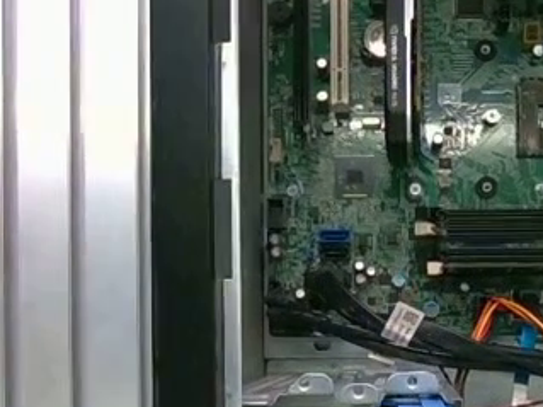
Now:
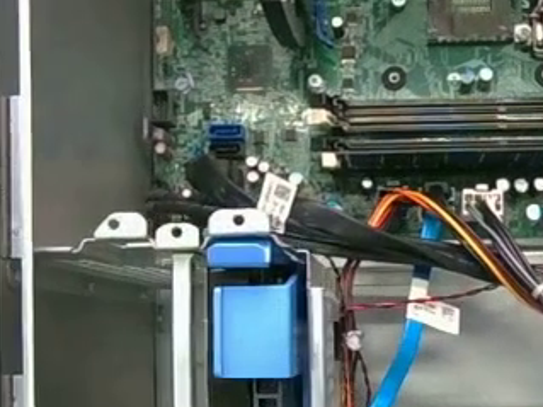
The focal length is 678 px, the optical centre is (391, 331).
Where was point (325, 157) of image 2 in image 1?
[431, 266]
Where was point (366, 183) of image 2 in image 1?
[464, 286]
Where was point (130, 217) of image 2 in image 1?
[317, 377]
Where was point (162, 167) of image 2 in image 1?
[273, 266]
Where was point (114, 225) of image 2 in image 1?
[305, 384]
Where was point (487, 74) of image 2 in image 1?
out of view
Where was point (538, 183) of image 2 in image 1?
out of view
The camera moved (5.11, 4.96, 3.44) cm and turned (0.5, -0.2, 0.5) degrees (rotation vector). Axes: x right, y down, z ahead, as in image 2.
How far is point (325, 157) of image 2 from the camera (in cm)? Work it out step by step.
Same point in image 1: (431, 266)
Lens distortion: small
Without the rotation = (431, 266) rotated by (-0.5, 0.2, -0.5) degrees = (433, 272)
Parallax in y = 272 − 157 = 115 px
Pixels from centre = 272 − 331 = -59 px
Depth = (focal length × move down − pixels from centre × move ahead) / parallax = (678 × 4.96 − (-59) × 3.44) / 115 = (3362.88 − (-202.96)) / 115 = 3565.84 / 115 = 31.0 cm
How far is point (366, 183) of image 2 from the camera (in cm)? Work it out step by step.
Same point in image 1: (464, 286)
Lens distortion: small
Without the rotation = (464, 286) rotated by (-0.5, 0.2, -0.5) degrees = (466, 291)
Parallax in y = 291 − 183 = 108 px
Pixels from centre = 291 − 331 = -40 px
Depth = (focal length × move down − pixels from centre × move ahead) / parallax = (678 × 4.96 − (-40) × 3.44) / 108 = (3362.88 − (-137.6)) / 108 = 3500.48 / 108 = 32.4 cm
